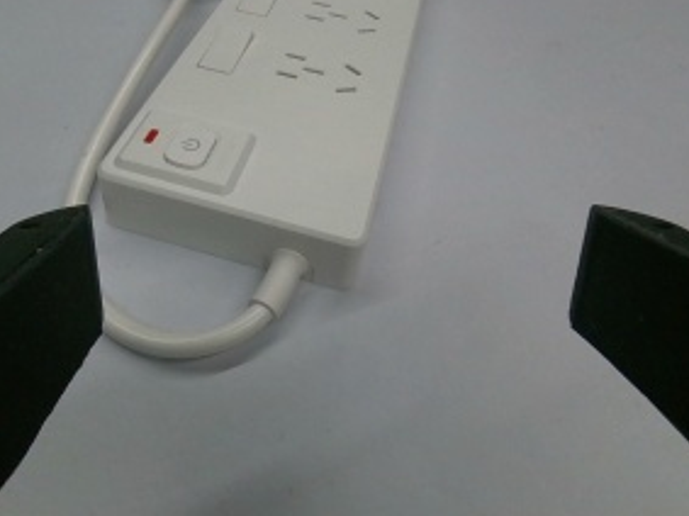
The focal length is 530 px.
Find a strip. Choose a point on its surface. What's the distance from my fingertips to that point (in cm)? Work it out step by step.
Where the fingertips would meet: at (349, 233), depth ~ 11.2 cm
Strip: at (273, 115), depth ~ 18.7 cm
Forward = object depth - fingertip depth = 18.7 - 11.2 = 7.5 cm
Right of the fingertips ~ -2.0 cm
Down from the fingertips ~ -4.0 cm
Straight-line distance = sqrt(forward**2 + right**2 + down**2) = sqrt(7.5**2 + (-2.0)**2 + (-4.0)**2) = 8.7 cm
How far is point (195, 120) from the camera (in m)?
0.180
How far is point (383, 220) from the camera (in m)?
0.193
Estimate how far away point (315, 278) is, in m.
0.171
